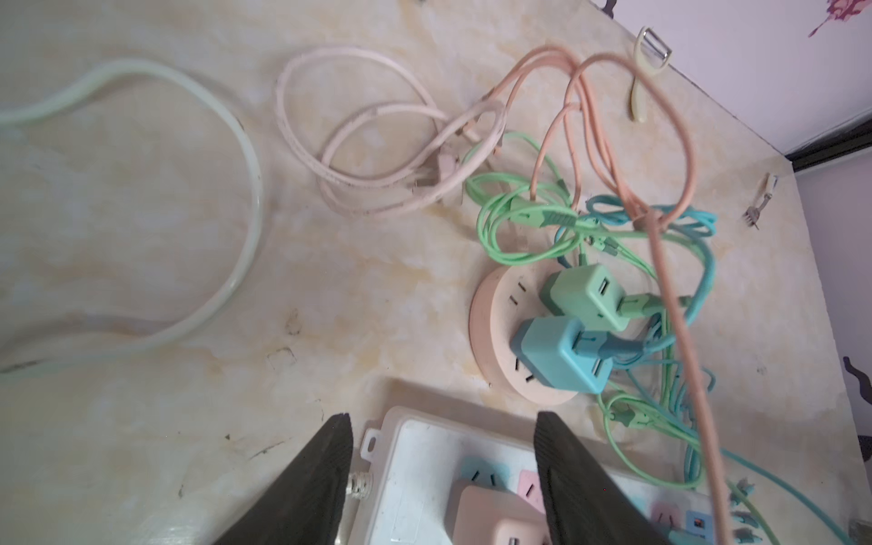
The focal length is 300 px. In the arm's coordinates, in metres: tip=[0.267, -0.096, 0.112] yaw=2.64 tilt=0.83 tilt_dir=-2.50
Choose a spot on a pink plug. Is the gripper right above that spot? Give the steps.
Pink plug: pixel (495, 517)
Going straight down, the gripper lands at: (365, 392)
Offset right in the picture: about 0.046 m
Offset up in the picture: about -0.043 m
Picture right, in the arm's axes = (cos(yaw), sin(yaw)) = (cos(2.64), sin(2.64)) = (-0.877, 0.481)
Picture up, in the arm's axes = (-sin(yaw), cos(yaw)) = (-0.481, -0.877)
Move = offset right * picture right + offset up * picture up = 0.046 * (-0.877, 0.481) + (-0.043) * (-0.481, -0.877) = (-0.020, 0.060) m
New position = tip + move = (0.267, -0.096) + (-0.020, 0.060) = (0.247, -0.036) m
Distance to move = sqrt((-0.020)^2 + 0.060^2) = 0.063 m
Lined up (within 0.02 m)? 0.063 >= 0.02, so no
